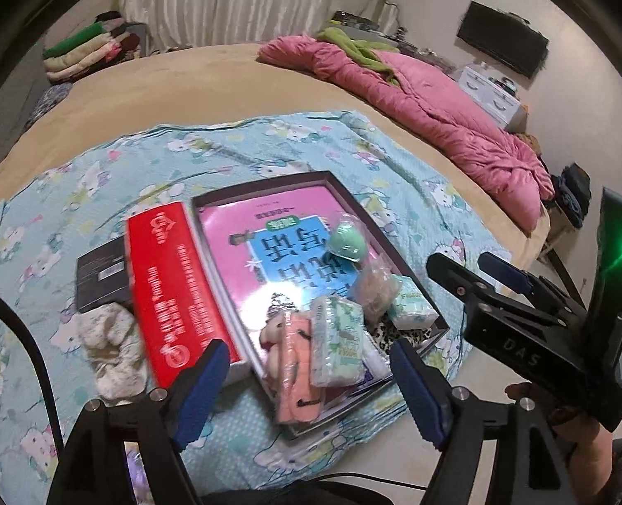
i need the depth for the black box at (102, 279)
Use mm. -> Depth: 191 mm.
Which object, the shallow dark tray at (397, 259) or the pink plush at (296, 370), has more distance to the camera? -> I think the shallow dark tray.
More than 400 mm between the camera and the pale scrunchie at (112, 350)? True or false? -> False.
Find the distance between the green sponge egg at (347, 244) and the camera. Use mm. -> The camera is 306 mm from the green sponge egg at (347, 244).
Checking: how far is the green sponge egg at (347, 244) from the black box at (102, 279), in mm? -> They're about 282 mm apart.
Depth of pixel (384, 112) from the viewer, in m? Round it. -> Its depth is about 0.73 m.
